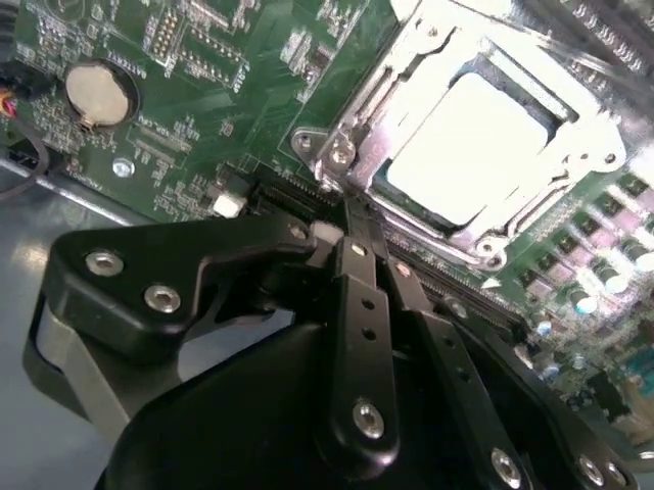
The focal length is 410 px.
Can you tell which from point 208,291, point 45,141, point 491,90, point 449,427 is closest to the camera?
point 449,427

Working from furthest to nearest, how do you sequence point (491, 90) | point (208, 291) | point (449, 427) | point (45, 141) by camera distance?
1. point (45, 141)
2. point (491, 90)
3. point (208, 291)
4. point (449, 427)

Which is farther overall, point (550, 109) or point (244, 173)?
point (244, 173)

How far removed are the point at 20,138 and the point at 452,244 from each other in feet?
0.548

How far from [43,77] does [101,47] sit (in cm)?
2.3

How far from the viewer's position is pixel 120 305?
6.6cm

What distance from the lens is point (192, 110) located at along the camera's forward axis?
0.140 metres

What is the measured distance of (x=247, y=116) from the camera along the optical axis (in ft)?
0.460

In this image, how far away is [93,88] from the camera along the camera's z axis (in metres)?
0.130

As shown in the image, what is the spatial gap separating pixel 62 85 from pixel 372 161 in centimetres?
10.9

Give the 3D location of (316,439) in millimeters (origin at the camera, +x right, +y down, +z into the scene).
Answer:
(-1, 30, 62)

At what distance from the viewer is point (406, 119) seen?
13.2 centimetres

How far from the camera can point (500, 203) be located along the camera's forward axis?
0.149 metres

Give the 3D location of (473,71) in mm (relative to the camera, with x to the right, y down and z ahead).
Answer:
(46, -53, 125)

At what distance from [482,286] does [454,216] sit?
1.80 inches

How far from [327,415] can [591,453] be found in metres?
0.056

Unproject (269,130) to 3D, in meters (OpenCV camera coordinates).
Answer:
(-0.020, -0.040, 0.142)

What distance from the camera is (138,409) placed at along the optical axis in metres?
0.063

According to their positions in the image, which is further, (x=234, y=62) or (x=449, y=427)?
(x=234, y=62)

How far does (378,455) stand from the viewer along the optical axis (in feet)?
0.193

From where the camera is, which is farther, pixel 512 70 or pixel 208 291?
pixel 512 70

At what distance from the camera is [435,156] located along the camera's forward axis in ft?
0.452

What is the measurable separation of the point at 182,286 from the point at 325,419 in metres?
0.035
